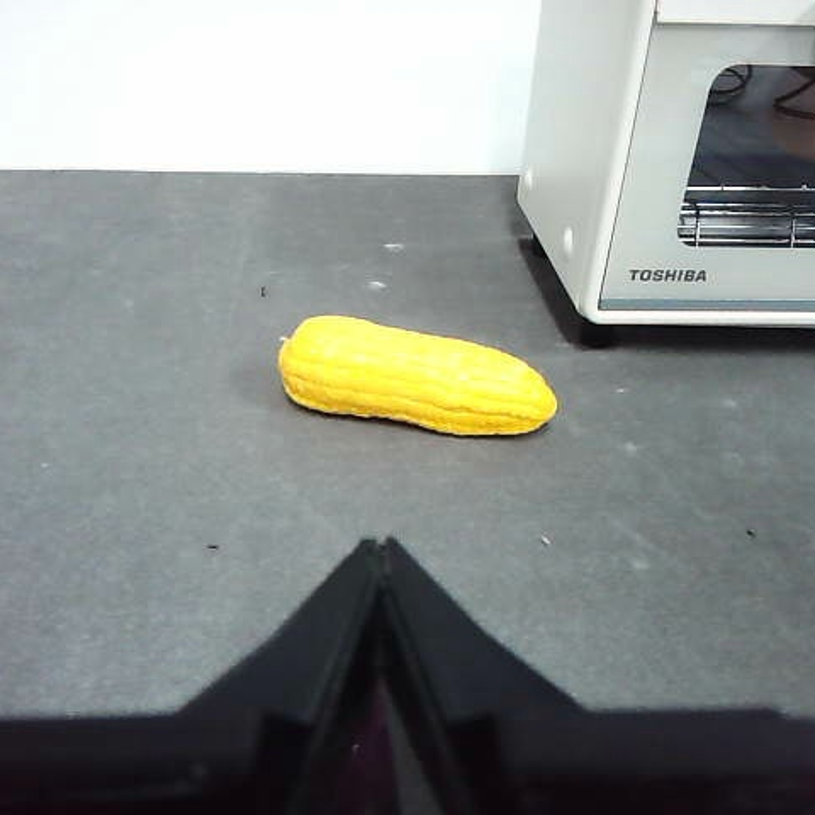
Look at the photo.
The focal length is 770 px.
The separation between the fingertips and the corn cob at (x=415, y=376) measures 23.8 centimeters.
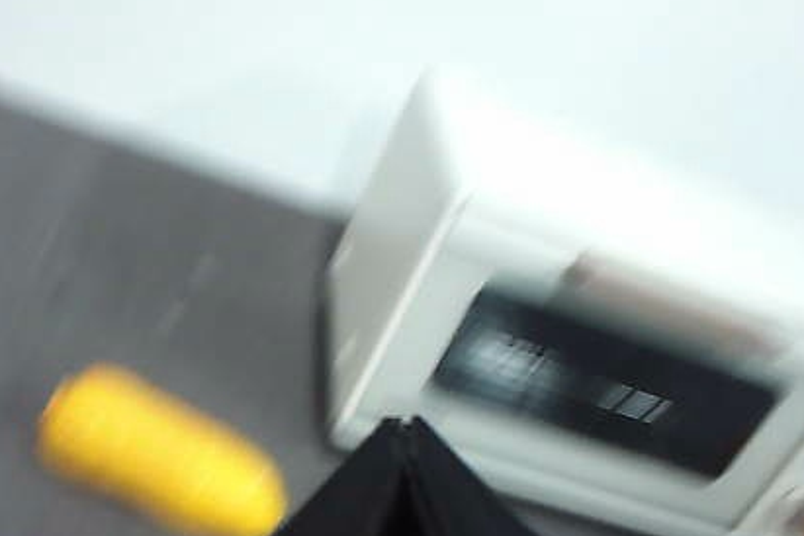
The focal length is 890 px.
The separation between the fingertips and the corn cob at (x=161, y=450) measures 36.4 centimeters.
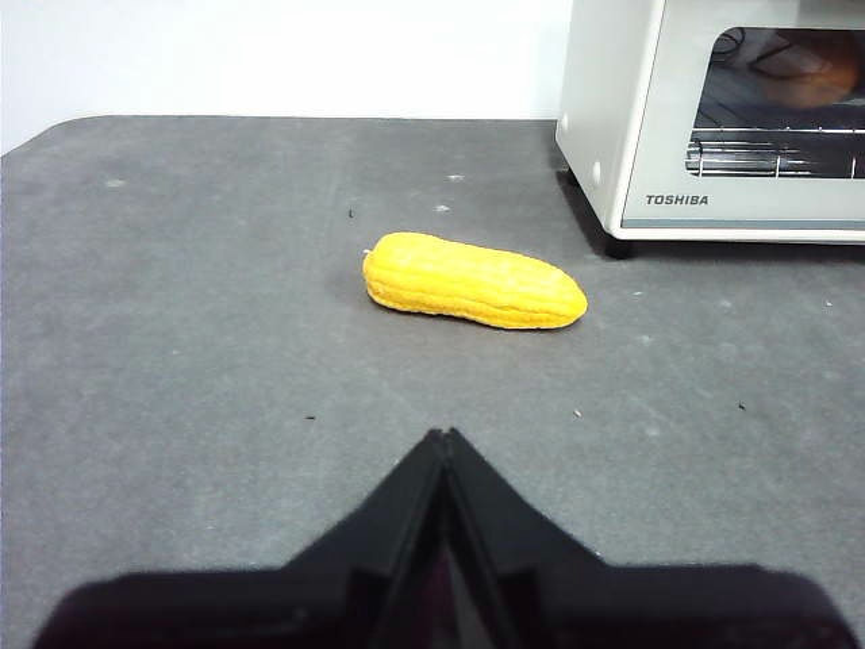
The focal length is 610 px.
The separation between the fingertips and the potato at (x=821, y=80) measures 37.0 centimeters.
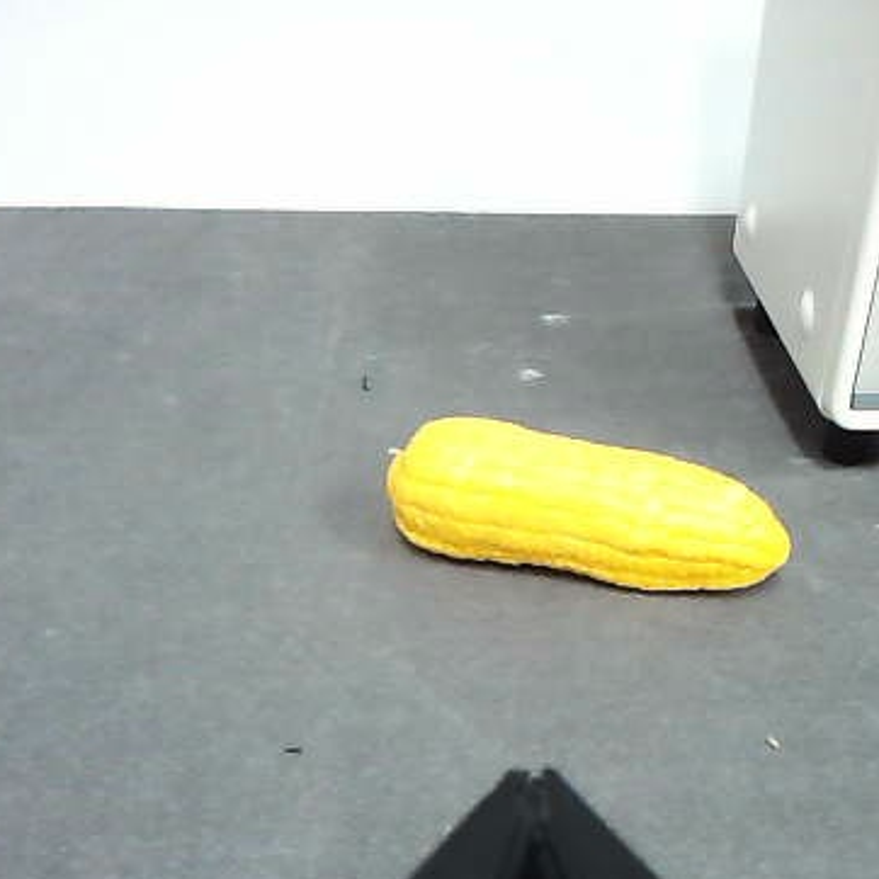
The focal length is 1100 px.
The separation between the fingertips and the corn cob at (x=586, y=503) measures 23.6 centimeters.
